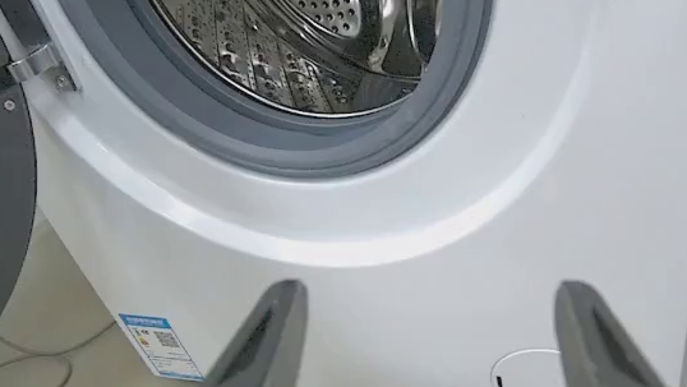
Estimate the true distance between point (222, 198) and point (100, 213). Answer in millimeters. A rough figure will do.
Answer: 136
Estimate the true distance between point (575, 90) and point (531, 32). Answer in millimeters. A rough figure will do.
Answer: 46
Estimate the true distance between point (72, 208) and point (67, 65). Answer in millimeters. A rough figure will do.
Answer: 156
what is distance of point (575, 90) to the camera
Answer in millimeters. A rough figure will do.
Answer: 402
How far into the scene is point (420, 229), counting from the camera? Answer in millimeters. A rough figure will do.
Answer: 523
